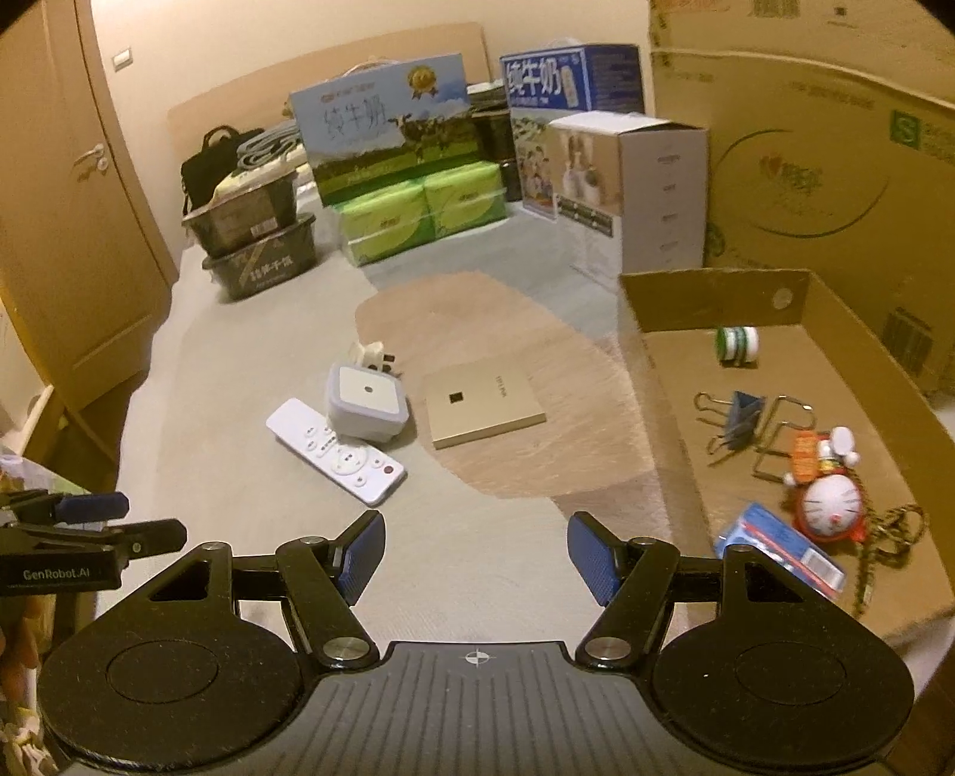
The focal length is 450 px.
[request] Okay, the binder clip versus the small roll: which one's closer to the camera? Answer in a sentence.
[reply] In the depth comparison of the binder clip and the small roll, the closer one is the binder clip.
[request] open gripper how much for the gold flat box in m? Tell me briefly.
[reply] Edge to edge, the gold flat box spans 0.09m.
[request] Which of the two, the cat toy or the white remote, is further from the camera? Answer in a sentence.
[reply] Of the cat toy and the white remote, the one farther from the camera is the white remote.
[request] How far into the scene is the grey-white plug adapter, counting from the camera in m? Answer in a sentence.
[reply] The photo places the grey-white plug adapter at a depth of 0.33m.
